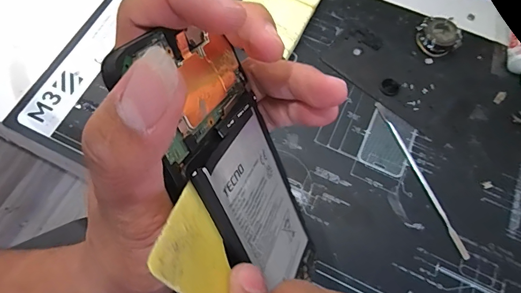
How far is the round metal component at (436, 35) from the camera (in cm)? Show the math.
Edges: (414, 38), (462, 38)
Actual size ≈ 5.4 cm
Size in pixels = 462 - 414 = 48 px
Focal length ≈ 370 px
Distance from the camera = focal length * actual size / size in pixels = 370 * 5.4 / 48 = 41.6 cm
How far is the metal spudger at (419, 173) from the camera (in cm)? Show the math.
Edges: (377, 103), (468, 260)
Actual size ≈ 17.8 cm
Size in pixels = sqrt((468 - 377)^2 + (260 - 103)^2) = 181 px
Distance from the camera = focal length * actual size / size in pixels = 370 * 17.8 / 181 = 36.4 cm
